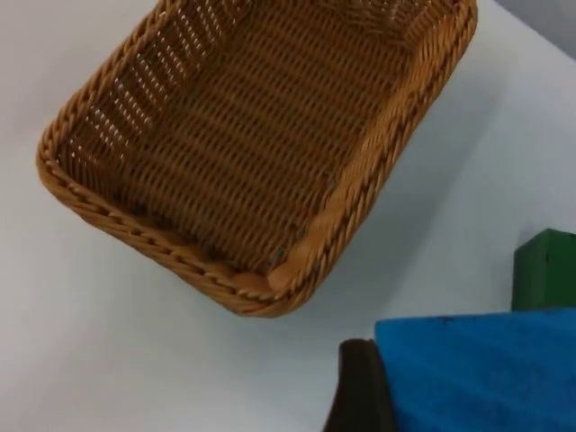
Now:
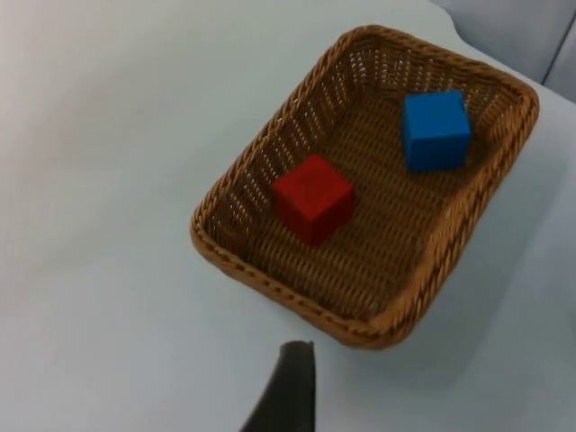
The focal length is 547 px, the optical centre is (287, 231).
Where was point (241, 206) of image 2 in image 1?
[112, 126]
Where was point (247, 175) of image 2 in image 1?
[119, 86]
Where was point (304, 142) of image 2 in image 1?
[197, 46]
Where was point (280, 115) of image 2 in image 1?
[163, 8]
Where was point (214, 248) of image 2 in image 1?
[68, 185]
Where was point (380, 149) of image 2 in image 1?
[291, 60]
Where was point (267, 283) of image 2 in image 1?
[138, 233]
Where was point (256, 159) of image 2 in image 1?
[130, 66]
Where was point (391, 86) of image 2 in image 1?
out of view
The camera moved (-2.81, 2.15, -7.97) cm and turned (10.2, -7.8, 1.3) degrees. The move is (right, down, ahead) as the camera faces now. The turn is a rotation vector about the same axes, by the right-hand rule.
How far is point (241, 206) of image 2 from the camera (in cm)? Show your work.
Match in image 1: (112, 126)
Lens distortion: small
With the camera's turn undone = (112, 126) rotated by (-10.2, 7.8, -1.3) degrees = (192, 230)
Disparity in x = 192 − 241 = -49 px
Pixels from centre = 192 − 287 = -95 px
Depth = (focal length × move right − pixels from centre × move ahead) / disparity = (547 × (-2.81) − (-95) × (-7.97)) / (-49) = (-1537.07 − 757.15) / (-49) = -2294.22 / (-49) = 46.8 cm
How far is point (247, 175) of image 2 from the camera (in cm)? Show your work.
Match in image 1: (119, 86)
Lens distortion: small
With the camera's turn undone = (119, 86) rotated by (-10.2, 7.8, -1.3) degrees = (200, 192)
Disparity in x = 200 − 247 = -47 px
Pixels from centre = 200 − 287 = -87 px
Depth = (focal length × move right − pixels from centre × move ahead) / disparity = (547 × (-2.81) − (-87) × (-7.97)) / (-47) = (-1537.07 − 693.39) / (-47) = -2230.46 / (-47) = 47.5 cm
